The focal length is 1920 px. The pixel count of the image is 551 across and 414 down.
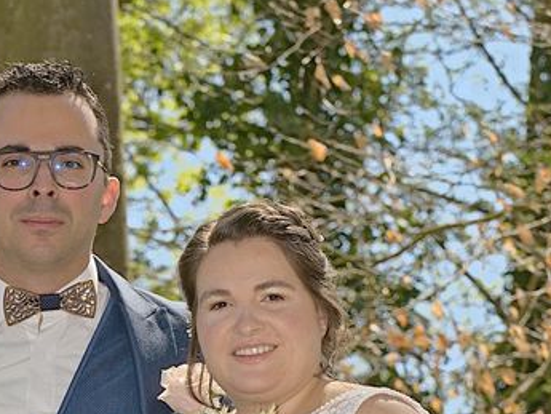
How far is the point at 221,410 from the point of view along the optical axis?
10.8ft

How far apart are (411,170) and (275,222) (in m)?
4.80

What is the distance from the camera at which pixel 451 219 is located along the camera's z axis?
1050 centimetres

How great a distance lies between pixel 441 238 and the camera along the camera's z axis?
28.6 feet

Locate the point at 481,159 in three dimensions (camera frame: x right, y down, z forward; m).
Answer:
(0.84, -0.20, 7.91)

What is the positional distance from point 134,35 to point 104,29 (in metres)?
8.77

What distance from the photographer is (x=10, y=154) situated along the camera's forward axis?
368 centimetres

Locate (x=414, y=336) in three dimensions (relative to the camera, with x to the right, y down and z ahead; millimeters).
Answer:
(521, 485, 7217)

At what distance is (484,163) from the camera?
7522mm

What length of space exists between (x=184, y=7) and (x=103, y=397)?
1086 cm

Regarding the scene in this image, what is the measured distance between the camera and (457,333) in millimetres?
7350

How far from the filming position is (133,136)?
12.8 m

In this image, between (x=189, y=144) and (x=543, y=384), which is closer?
(x=543, y=384)

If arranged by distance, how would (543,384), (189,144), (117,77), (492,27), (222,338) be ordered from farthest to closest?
(189,144), (543,384), (492,27), (117,77), (222,338)

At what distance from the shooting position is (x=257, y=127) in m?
11.5

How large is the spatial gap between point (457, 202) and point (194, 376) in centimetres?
466

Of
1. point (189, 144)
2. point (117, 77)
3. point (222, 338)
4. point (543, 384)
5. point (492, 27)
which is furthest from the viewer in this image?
point (189, 144)

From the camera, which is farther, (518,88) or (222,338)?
(518,88)

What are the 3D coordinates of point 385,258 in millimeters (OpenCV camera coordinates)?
(448, 208, 7822)

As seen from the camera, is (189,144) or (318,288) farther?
(189,144)

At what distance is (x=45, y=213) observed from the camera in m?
3.64

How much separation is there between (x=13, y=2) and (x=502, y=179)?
385 centimetres

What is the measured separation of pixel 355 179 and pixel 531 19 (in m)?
0.97
